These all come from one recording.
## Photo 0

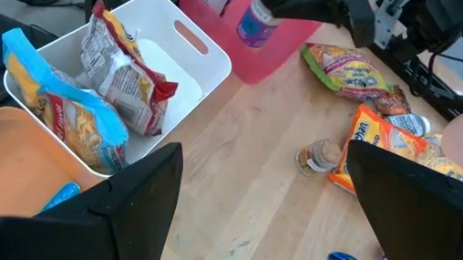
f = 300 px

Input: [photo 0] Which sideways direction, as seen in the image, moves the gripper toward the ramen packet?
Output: left
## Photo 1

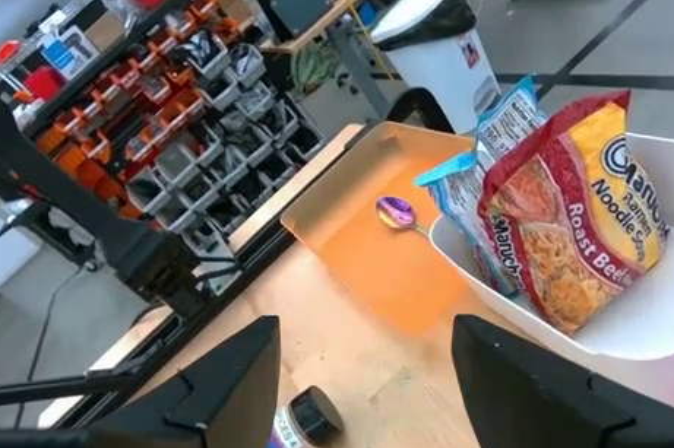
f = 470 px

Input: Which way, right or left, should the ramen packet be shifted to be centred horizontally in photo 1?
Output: left
